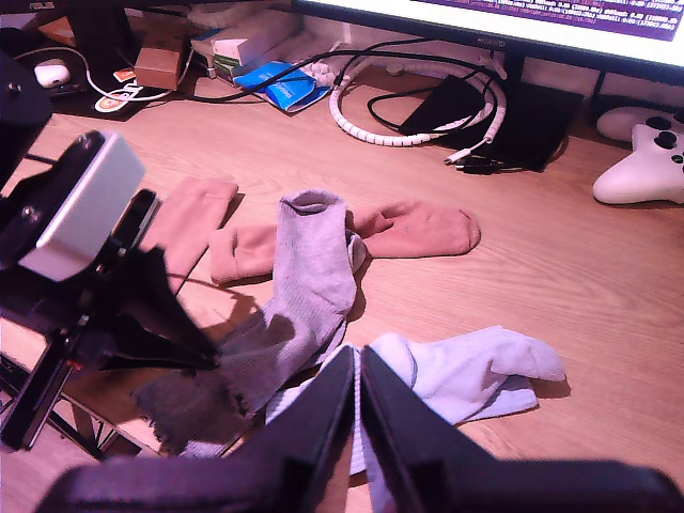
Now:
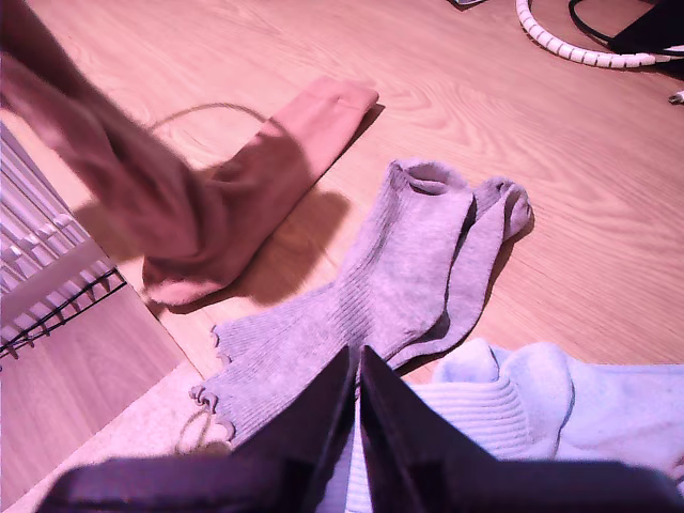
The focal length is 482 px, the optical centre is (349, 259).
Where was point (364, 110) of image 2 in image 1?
[229, 199]
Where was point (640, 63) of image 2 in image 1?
[421, 140]
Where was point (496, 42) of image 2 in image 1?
[320, 137]
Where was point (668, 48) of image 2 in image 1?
[436, 128]
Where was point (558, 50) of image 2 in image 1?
[365, 138]
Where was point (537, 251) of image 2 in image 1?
[376, 278]
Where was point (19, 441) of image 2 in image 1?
out of view
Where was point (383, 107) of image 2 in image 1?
[243, 194]
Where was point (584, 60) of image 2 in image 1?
[384, 143]
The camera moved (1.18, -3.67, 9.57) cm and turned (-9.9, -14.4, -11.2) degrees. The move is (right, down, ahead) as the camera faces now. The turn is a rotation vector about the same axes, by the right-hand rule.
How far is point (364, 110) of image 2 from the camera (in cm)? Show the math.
In image 1: (229, 199)
Lens distortion: small
With the camera's turn undone = (229, 199) rotated by (9.9, 14.4, 11.2) degrees = (372, 104)
Disparity in x = 372 - 364 = 8 px, too small to triangulate
Estimated depth ≈ 41.8 cm
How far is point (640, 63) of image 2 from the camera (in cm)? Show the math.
In image 1: (421, 140)
Lens distortion: small
With the camera's turn undone = (421, 140) rotated by (9.9, 14.4, 11.2) degrees = (596, 65)
Disparity in x = 596 - 640 = -44 px
Pixels from centre = 596 - 349 = 247 px
Depth = (focal length × move right - pixels from centre × move ahead) / disparity = (482 × 1.18 - 247 × 9.57) / (-44) = (568.76 - 2363.79) / (-44) = -1795.03 / (-44) = 40.8 cm
